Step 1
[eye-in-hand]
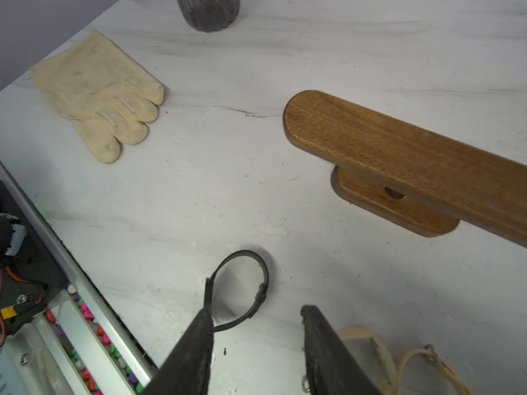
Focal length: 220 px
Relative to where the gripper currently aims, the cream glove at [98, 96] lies 24 centimeters left and 6 centimeters up.
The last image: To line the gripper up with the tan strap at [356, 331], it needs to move 9 centimeters right.
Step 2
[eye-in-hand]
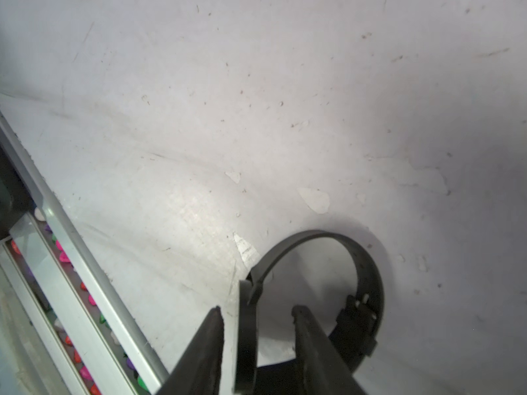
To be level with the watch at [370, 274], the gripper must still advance 2 centimeters.
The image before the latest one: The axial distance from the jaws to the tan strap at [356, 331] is 6 centimeters.
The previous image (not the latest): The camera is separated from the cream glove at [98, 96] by 33 centimeters.
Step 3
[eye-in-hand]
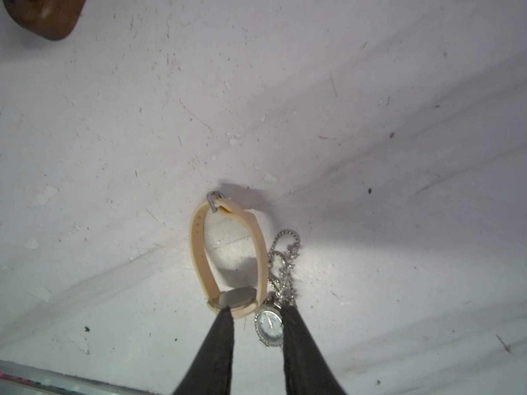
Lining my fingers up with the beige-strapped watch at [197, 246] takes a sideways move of 5 centimeters left.
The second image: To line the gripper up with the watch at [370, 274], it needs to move 5 centimeters right.
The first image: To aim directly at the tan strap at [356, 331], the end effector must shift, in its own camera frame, down.
